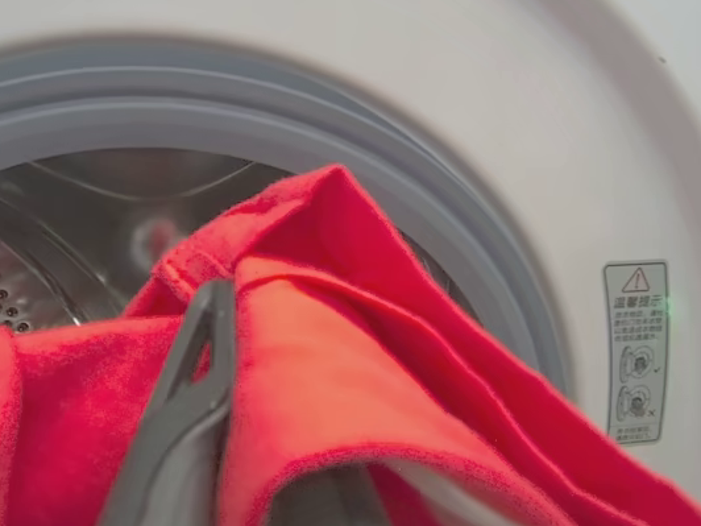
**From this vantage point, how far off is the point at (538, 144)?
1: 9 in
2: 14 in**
1

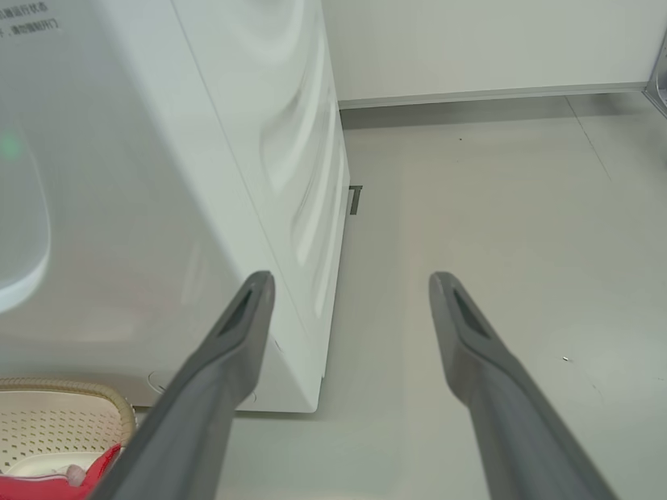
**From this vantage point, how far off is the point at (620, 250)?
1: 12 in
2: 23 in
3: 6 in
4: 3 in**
2

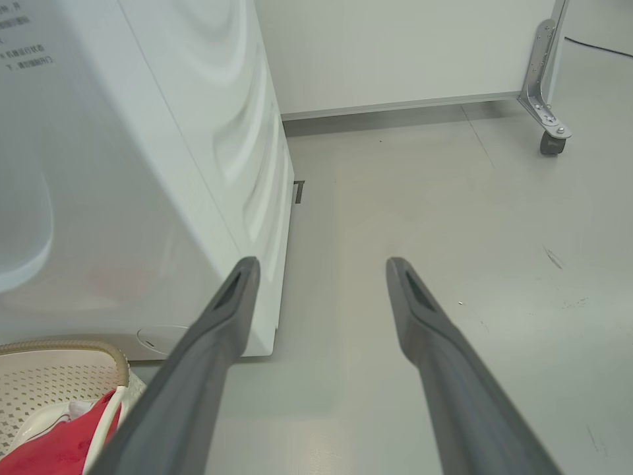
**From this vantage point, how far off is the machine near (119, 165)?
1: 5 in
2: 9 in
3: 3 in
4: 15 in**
2

